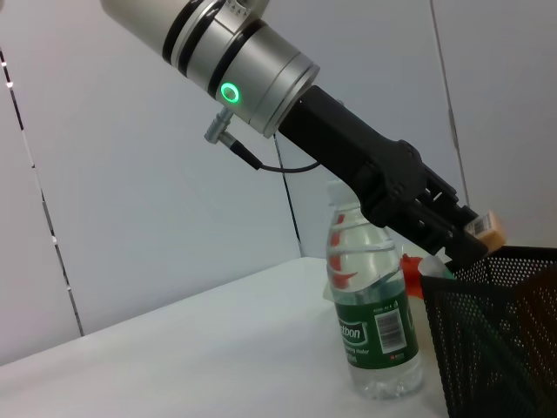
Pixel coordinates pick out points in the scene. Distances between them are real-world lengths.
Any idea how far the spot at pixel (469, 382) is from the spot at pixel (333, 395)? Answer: 14.1 cm
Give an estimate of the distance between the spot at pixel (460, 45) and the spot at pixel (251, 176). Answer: 45.7 cm
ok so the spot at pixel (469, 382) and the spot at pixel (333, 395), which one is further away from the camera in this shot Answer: the spot at pixel (333, 395)
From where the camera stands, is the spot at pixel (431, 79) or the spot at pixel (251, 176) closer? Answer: the spot at pixel (431, 79)
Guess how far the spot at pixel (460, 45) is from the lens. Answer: 59.9 cm
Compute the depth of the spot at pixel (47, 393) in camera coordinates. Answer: 61.2 cm
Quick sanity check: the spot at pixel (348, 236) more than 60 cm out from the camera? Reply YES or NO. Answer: NO
